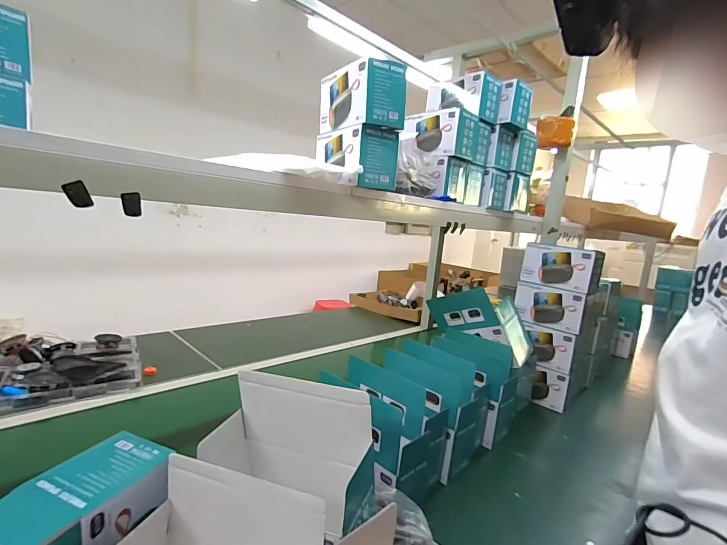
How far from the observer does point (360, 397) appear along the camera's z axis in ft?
1.30

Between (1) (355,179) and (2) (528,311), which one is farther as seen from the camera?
(2) (528,311)

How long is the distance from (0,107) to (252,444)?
561 millimetres

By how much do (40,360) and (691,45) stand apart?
4.673 feet

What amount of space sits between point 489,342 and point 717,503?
0.48 meters

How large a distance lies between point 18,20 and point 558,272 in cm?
115.2

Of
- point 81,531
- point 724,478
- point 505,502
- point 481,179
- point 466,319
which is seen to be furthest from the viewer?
point 481,179

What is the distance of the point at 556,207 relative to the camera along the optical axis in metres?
1.32

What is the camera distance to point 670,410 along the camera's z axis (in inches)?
19.10

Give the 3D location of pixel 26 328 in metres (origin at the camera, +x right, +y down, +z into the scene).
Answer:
(-1.781, 0.298, 2.024)

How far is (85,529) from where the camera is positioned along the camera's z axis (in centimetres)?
33.8

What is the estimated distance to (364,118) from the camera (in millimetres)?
650

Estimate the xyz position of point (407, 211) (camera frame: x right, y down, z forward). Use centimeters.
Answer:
(9.1, -12.9, 80.5)

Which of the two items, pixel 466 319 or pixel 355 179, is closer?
pixel 355 179

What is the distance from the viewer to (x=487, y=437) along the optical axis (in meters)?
0.80

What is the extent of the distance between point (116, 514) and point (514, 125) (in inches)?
42.85

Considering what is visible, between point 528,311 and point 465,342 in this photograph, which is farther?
point 528,311

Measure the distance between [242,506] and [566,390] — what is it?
911 mm

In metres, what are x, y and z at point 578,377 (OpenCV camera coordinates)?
(0.674, 0.330, 1.203)

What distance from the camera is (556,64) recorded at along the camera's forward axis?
1533mm

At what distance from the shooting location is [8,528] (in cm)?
32.1

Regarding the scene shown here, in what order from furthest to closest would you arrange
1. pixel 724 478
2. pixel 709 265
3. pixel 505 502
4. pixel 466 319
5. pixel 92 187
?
pixel 466 319 → pixel 92 187 → pixel 505 502 → pixel 709 265 → pixel 724 478

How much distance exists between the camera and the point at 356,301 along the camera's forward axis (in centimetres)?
199.3
